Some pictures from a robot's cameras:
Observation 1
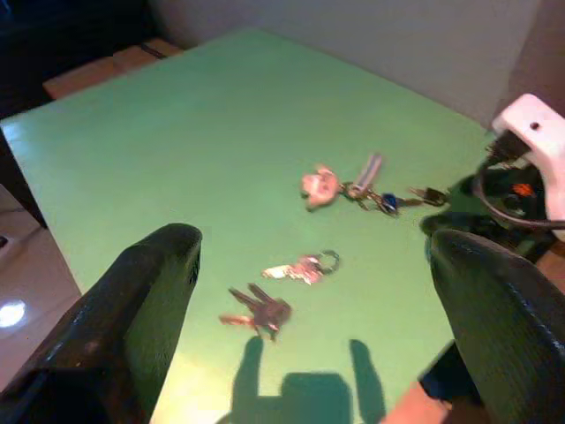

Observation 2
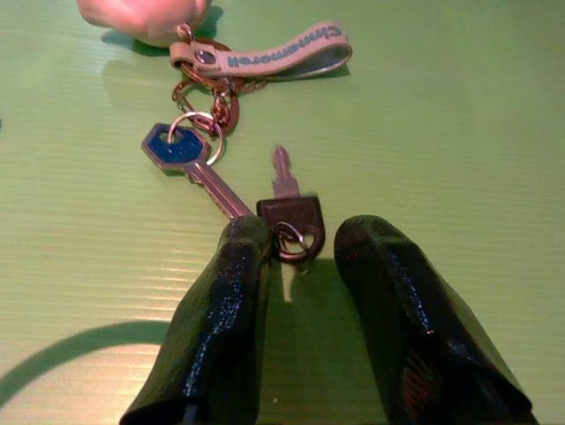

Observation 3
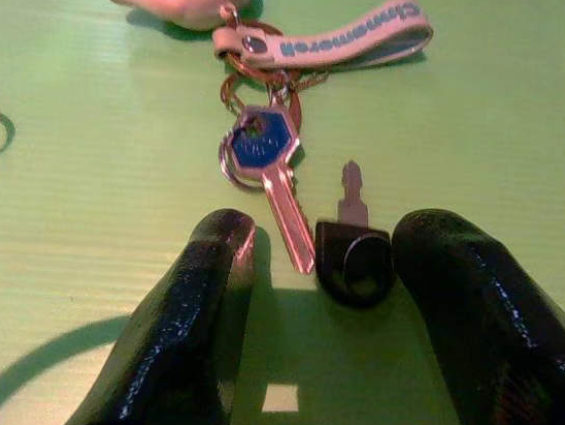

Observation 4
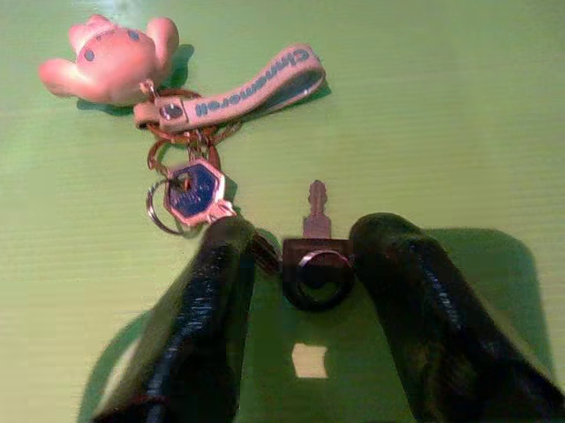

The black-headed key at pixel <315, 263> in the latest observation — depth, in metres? ~0.106 m
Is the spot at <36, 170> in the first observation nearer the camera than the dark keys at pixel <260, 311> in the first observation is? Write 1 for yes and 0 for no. 0
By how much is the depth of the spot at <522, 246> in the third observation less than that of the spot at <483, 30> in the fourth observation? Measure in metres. 0.037 m
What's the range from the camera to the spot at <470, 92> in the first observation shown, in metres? ~0.437 m
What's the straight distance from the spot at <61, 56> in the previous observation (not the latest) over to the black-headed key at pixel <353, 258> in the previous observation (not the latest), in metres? ~0.116 m
